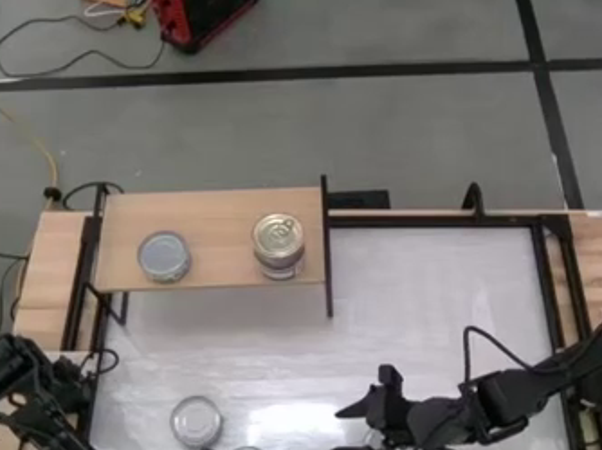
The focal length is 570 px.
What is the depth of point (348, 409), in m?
0.857
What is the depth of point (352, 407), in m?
0.855
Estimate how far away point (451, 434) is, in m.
0.684
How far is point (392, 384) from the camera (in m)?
0.830
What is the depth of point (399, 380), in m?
0.850
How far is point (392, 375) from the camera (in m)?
0.837
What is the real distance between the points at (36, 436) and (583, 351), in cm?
64.0
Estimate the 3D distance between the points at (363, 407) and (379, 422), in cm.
10.8
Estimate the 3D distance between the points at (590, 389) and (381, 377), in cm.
35.0
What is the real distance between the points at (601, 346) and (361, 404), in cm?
33.4
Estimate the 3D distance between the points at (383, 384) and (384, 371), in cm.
2.0
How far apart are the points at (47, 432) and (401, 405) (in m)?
0.434
